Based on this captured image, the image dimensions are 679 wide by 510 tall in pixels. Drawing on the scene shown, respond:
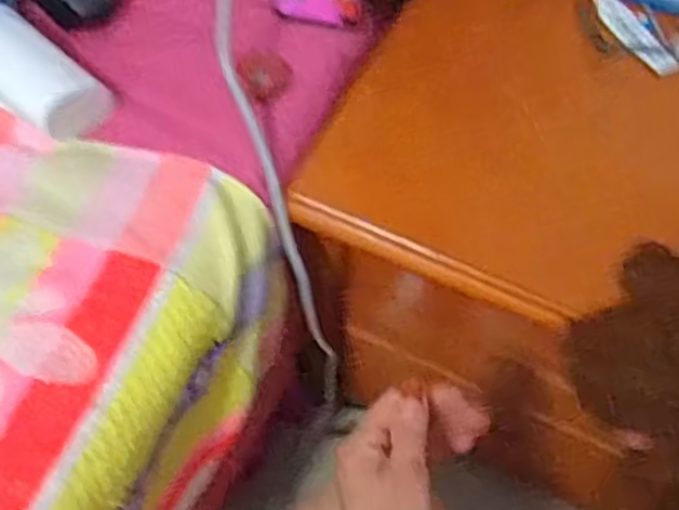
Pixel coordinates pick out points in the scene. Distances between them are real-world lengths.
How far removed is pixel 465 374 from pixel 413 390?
34.0cm

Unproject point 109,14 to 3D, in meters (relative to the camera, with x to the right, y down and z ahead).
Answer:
(-0.197, -0.204, 0.651)

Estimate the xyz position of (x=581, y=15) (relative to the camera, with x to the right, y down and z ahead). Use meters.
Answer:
(0.207, -0.205, 0.673)

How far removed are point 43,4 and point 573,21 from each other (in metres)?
0.451

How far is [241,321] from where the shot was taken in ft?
1.852

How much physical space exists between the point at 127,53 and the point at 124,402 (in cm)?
30.4

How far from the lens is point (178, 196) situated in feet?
1.802

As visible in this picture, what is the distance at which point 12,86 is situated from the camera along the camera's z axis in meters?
0.558

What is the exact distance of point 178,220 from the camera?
1.773 ft

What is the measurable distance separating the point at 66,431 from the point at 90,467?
0.027 m

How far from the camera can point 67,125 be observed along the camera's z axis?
1.831 ft

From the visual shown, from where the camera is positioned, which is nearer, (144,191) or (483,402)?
(144,191)

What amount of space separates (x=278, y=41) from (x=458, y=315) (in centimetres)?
30.5

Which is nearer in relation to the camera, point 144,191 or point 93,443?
point 93,443

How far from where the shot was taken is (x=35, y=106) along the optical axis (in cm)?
55.0

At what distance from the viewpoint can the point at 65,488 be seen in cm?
46.1

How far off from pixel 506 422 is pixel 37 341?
438 millimetres

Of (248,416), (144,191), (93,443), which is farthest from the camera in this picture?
(248,416)

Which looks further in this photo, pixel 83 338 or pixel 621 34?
pixel 621 34

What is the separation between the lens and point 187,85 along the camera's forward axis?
2.034ft

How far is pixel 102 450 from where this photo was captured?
47.8 cm

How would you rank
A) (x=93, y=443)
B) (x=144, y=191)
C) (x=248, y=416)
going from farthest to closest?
(x=248, y=416)
(x=144, y=191)
(x=93, y=443)

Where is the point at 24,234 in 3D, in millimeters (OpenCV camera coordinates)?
(-221, -14, 525)
